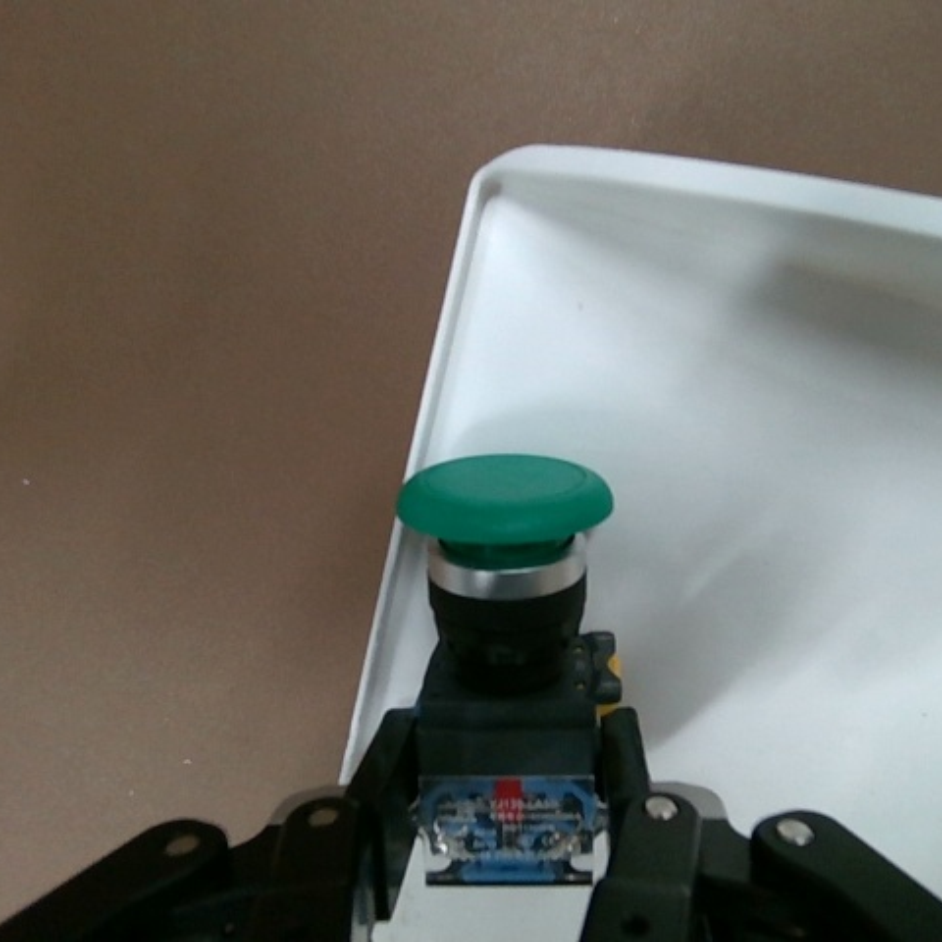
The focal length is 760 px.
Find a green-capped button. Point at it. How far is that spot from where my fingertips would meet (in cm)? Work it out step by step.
Where the fingertips would meet: at (509, 750), depth ≈ 16.4 cm
Green-capped button: at (501, 509), depth ≈ 13.4 cm
Ahead = object depth - fingertip depth = 13.4 - 16.4 = -3.0 cm
Right of the fingertips ≈ 0.1 cm
Down from the fingertips ≈ -5.4 cm
Total distance = √(ahead² + right² + down²) = √((-3.0)² + 0.1² + (-5.4)²) = 6.2 cm
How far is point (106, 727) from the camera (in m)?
0.259
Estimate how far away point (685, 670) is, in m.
0.200
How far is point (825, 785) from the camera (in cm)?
20.0
